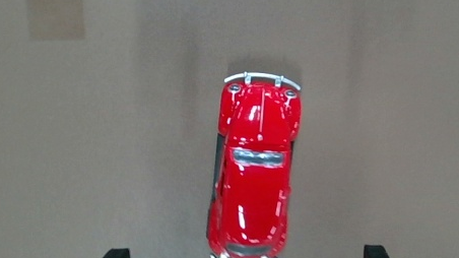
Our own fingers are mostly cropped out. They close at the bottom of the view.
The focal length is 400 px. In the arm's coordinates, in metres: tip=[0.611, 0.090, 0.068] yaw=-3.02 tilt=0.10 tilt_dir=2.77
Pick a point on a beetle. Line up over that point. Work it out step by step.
Beetle: pixel (252, 173)
Going straight down, the gripper lands at: (247, 212)
Error right in the image ≈ 0.004 m
Error up in the image ≈ 0.021 m
Image right, in the arm's axes = (cos(yaw), sin(yaw)) = (cos(-3.02), sin(-3.02)) = (-0.993, -0.121)
Image up, in the arm's axes = (-sin(yaw), cos(yaw)) = (0.121, -0.993)
Move = error right × image right + error up × image up = 0.004 × (-0.993, -0.121) + 0.021 × (0.121, -0.993) = (-0.001, -0.021) m
Target = tip + move = (0.611, 0.090) + (-0.001, -0.021) = (0.610, 0.069) m
Distance to move = √((-0.001)² + (-0.021)²) = 0.021 m
Lined up already (within 0.02 m)? 0.021 ≥ 0.02, so no
